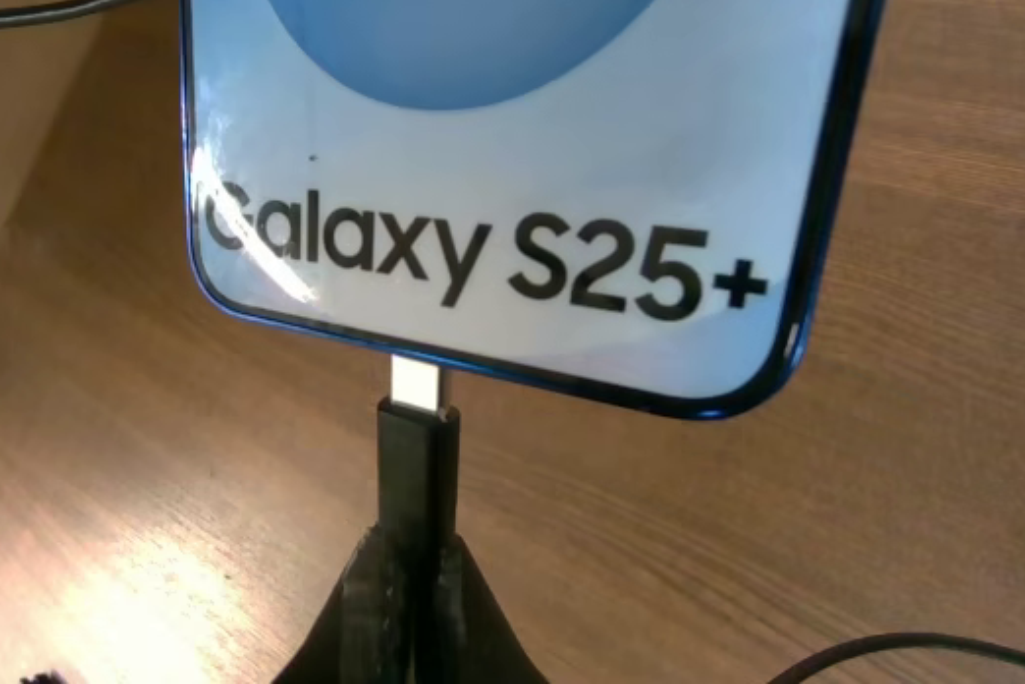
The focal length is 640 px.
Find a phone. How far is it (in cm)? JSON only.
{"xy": [515, 162], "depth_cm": 5.4}
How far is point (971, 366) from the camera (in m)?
0.339
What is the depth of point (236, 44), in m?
0.066
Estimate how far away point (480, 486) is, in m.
0.430
